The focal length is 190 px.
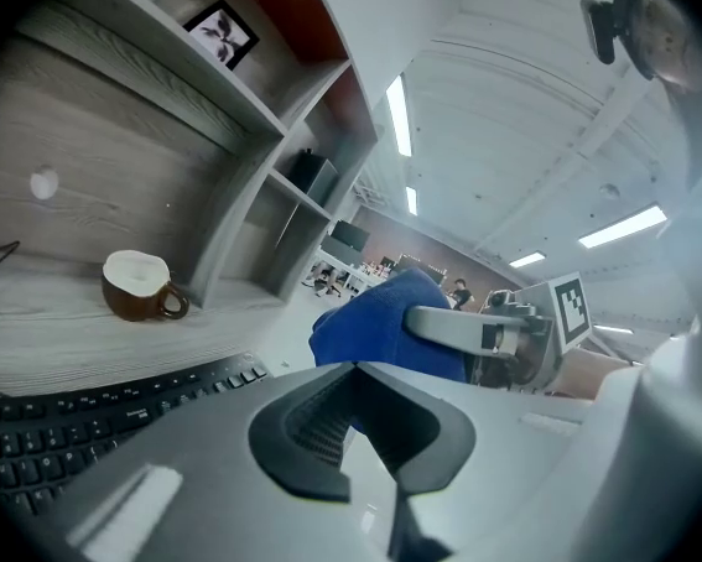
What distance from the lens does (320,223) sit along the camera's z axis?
1.667 ft

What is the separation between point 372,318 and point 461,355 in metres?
0.089

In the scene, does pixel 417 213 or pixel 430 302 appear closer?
pixel 430 302

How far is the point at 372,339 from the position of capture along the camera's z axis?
143mm

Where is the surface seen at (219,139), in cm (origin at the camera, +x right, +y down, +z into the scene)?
(-24.3, -25.9, 24.9)

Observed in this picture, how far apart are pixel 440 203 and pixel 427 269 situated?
7.258 ft

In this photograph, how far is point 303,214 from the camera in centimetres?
52.8

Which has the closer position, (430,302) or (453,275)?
(430,302)

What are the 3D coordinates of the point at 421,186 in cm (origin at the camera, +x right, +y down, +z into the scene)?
(146.2, -195.6, 346.0)

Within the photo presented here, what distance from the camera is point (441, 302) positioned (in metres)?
0.170

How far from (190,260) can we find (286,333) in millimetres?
260

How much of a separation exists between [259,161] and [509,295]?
40.5 centimetres

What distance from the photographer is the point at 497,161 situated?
71.43 inches

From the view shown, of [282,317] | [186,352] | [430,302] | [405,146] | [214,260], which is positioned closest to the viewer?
[430,302]

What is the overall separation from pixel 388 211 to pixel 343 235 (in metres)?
2.896

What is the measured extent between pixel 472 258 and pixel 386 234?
8.113 feet

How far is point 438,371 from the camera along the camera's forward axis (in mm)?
142

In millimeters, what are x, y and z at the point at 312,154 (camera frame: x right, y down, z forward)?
(-112, -369, 472)

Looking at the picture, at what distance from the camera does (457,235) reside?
14.976ft

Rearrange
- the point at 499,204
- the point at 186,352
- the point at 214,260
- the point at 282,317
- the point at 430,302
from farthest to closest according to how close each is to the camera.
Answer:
the point at 499,204, the point at 282,317, the point at 214,260, the point at 186,352, the point at 430,302

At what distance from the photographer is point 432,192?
11.294ft

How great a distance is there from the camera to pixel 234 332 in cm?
29.4

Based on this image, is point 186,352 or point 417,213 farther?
point 417,213
